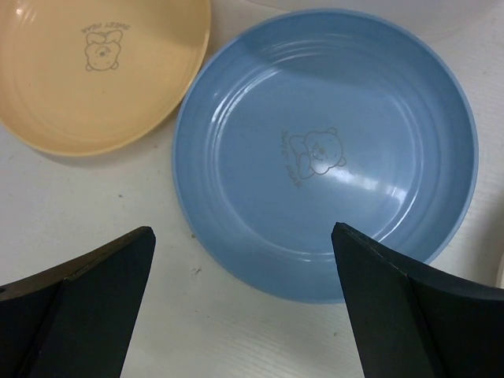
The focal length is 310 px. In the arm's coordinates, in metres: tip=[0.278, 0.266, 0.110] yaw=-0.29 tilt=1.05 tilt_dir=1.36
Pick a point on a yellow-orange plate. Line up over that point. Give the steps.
Yellow-orange plate: at (95, 71)
Where the gripper would land: (262, 236)
Offset right in the image ≈ -0.138 m
Offset up in the image ≈ 0.140 m
Image right, in the arm's axes = (cos(yaw), sin(yaw)) = (cos(-0.29), sin(-0.29)) = (0.958, -0.286)
Image up, in the arm's axes = (-sin(yaw), cos(yaw)) = (0.286, 0.958)
Move = offset right × image right + offset up × image up = -0.138 × (0.958, -0.286) + 0.140 × (0.286, 0.958) = (-0.092, 0.174) m
Target = tip + move = (0.278, 0.266) + (-0.092, 0.174) = (0.186, 0.440) m
Distance to move = √((-0.092)² + 0.174²) = 0.197 m
Lined up before the move (within 0.02 m)? 0.197 ≥ 0.02, so no
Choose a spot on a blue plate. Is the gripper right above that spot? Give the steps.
Blue plate: at (326, 118)
Where the gripper would land: (262, 236)
Offset right in the image ≈ 0.050 m
Offset up in the image ≈ 0.086 m
Image right, in the arm's axes = (cos(yaw), sin(yaw)) = (cos(-0.29), sin(-0.29)) = (0.958, -0.286)
Image up, in the arm's axes = (-sin(yaw), cos(yaw)) = (0.286, 0.958)
Move = offset right × image right + offset up × image up = 0.050 × (0.958, -0.286) + 0.086 × (0.286, 0.958) = (0.072, 0.068) m
Target = tip + move = (0.278, 0.266) + (0.072, 0.068) = (0.350, 0.334) m
Distance to move = √(0.072² + 0.068²) = 0.099 m
Lined up (within 0.02 m)? 0.099 ≥ 0.02, so no
